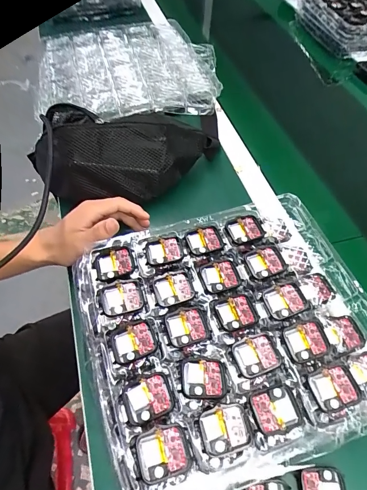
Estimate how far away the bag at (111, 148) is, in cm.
50.0
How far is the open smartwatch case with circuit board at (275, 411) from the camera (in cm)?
29.7
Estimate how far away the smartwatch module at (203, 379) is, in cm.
31.2
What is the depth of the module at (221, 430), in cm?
28.7
